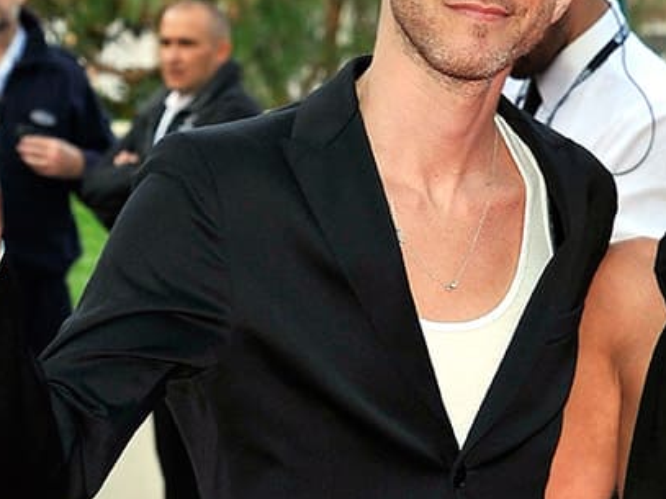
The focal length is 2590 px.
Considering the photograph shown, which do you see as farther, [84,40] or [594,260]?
[84,40]

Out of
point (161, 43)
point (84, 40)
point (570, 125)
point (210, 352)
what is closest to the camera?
point (210, 352)

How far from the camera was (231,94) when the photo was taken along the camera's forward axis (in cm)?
872

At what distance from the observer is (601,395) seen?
11.8 ft

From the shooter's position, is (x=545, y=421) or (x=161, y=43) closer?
(x=545, y=421)

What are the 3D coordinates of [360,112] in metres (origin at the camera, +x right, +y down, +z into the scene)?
(0.04, -0.18, 3.32)

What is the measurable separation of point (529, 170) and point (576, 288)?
195mm

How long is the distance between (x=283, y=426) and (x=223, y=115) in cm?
561

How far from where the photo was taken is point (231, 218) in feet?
10.2

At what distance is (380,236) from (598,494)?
641 mm

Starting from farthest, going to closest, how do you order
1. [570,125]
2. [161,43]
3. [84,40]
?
1. [84,40]
2. [161,43]
3. [570,125]

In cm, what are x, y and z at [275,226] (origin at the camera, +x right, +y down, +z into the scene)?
(-7, -3, 311)

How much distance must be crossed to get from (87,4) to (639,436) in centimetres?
2418

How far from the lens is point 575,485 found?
11.7 ft

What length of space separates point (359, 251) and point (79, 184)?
5647mm

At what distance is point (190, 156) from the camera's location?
315cm

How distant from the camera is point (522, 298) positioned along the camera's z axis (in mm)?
3226

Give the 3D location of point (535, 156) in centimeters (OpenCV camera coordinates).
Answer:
(27, -12, 343)

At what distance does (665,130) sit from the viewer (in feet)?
17.2

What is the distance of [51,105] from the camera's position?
352 inches

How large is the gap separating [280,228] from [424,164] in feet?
0.89

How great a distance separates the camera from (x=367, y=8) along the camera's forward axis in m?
28.5
